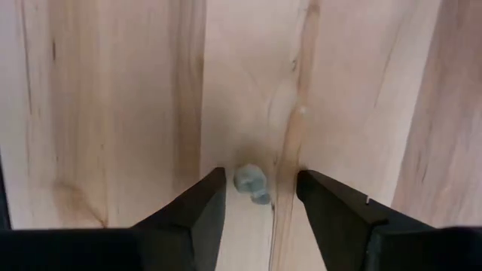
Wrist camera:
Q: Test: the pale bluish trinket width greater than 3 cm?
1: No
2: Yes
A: 1
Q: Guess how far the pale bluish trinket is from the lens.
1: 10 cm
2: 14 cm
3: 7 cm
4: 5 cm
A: 1
